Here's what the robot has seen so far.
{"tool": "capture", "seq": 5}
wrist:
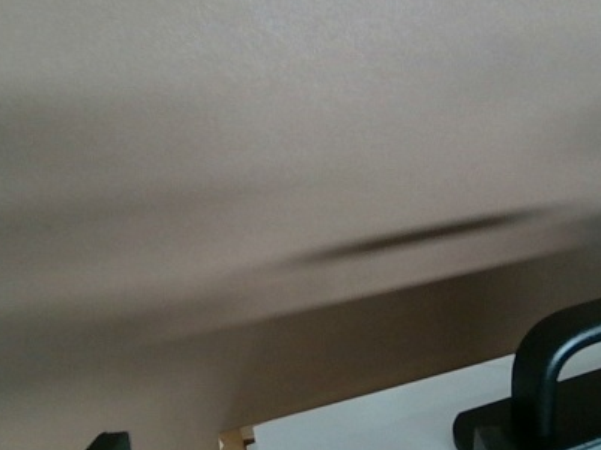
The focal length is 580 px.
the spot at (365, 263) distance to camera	31.3 cm
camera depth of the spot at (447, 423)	20.3 cm
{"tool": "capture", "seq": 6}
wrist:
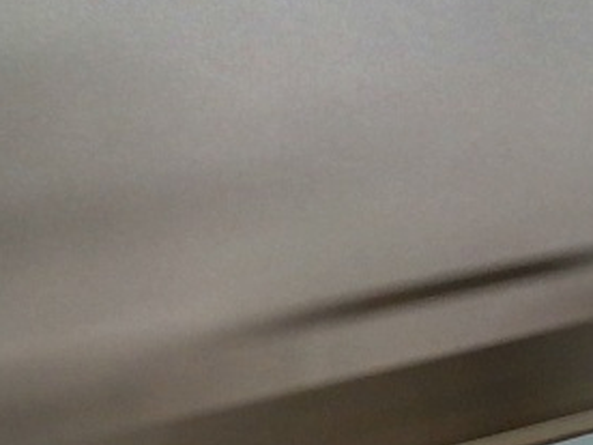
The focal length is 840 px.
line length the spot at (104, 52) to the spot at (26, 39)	2.2 cm
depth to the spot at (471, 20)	28.5 cm
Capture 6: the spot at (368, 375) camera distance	30.6 cm
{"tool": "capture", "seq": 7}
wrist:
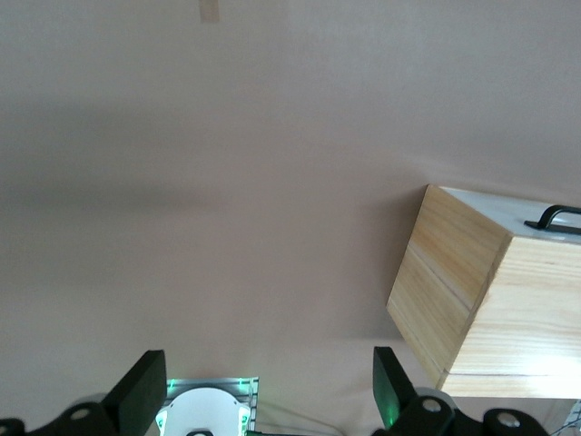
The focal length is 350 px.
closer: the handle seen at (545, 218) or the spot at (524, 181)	the handle seen at (545, 218)
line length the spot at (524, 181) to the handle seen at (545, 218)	19.2 cm
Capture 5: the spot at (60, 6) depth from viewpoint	24.5 cm
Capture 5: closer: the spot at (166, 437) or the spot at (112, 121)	the spot at (112, 121)
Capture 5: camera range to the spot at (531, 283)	34.7 cm
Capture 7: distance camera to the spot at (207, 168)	52.8 cm
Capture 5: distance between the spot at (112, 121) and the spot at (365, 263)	14.5 cm
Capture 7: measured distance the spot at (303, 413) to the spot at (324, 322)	25.4 cm
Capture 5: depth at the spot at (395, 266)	31.9 cm
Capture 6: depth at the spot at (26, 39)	24.5 cm
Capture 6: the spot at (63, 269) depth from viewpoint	26.4 cm
